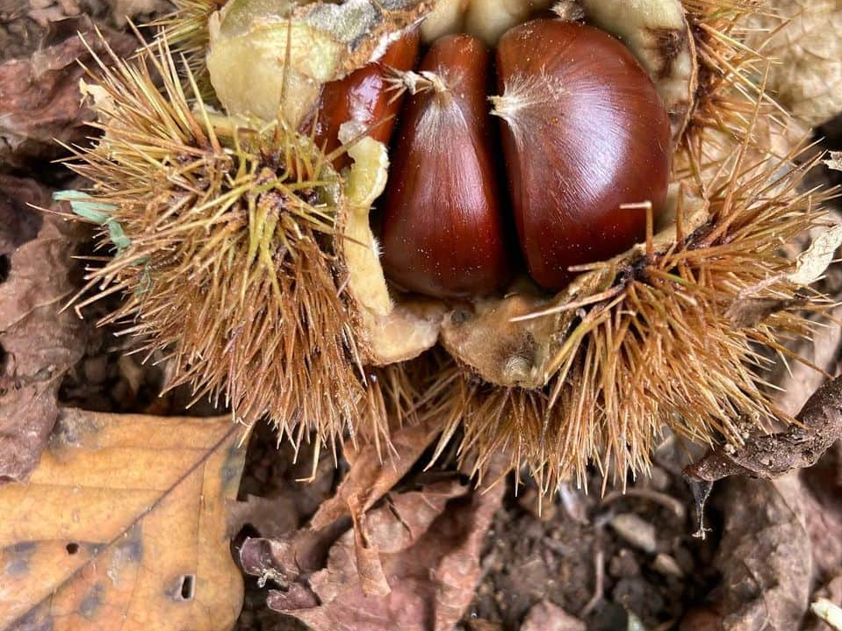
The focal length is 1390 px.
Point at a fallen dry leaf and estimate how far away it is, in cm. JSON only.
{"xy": [773, 625], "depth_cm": 18.3}
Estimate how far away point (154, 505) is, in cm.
18.3
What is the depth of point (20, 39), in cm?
18.7
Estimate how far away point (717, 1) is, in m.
0.160
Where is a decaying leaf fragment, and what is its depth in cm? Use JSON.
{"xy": [385, 567], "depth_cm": 18.7}
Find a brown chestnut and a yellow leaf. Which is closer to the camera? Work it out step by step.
Brown chestnut: pixel (578, 144), depth ~ 14.9 cm
Yellow leaf: pixel (834, 10), depth ~ 19.3 cm
Comparison: 14.9 < 19.3
Answer: brown chestnut
